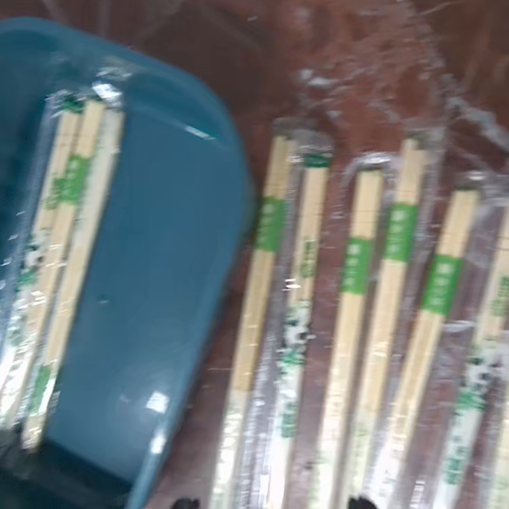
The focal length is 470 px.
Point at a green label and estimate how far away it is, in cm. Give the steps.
Location: (440, 288)
Opposite edges: (435, 313), (447, 256)
Apparent size = √((447 - 435)² + (313 - 256)²) = 58 px
Real size ≈ 2.7 cm
Depth = focal length × real size / apparent size = 470 × 2.7 / 58 = 21.9 cm
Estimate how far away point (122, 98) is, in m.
0.266
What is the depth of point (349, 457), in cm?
24.6
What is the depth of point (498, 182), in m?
0.230
